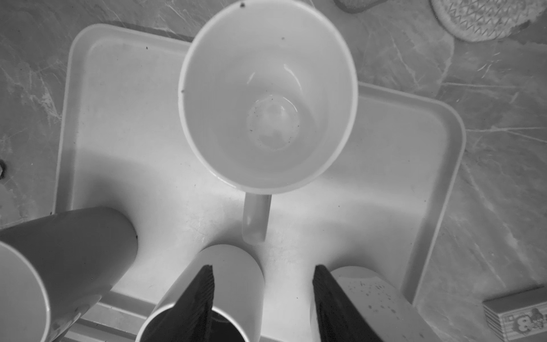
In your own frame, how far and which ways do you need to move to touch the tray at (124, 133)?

left: 0.148 metres, up: 0.024 metres, forward: 0.135 metres

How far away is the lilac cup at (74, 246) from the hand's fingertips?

around 0.159 metres

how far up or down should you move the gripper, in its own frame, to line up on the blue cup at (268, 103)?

up: 0.053 metres

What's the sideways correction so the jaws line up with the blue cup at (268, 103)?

right: 0.004 metres

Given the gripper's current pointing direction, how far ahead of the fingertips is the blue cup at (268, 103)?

around 0.133 metres

